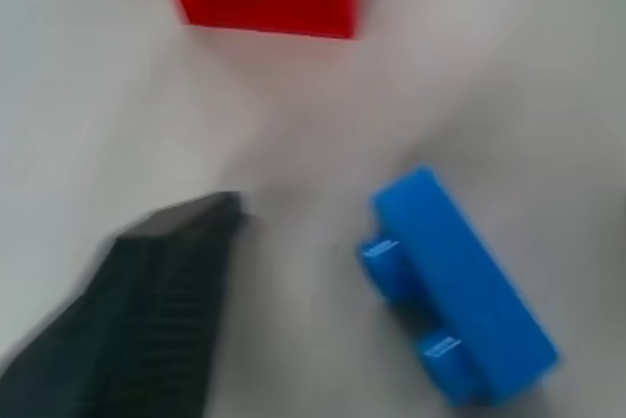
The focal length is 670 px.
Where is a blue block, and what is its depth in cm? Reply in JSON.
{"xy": [487, 351], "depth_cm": 8.4}
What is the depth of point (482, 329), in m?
0.085
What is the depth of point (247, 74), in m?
0.112
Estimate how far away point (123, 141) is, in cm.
10.6
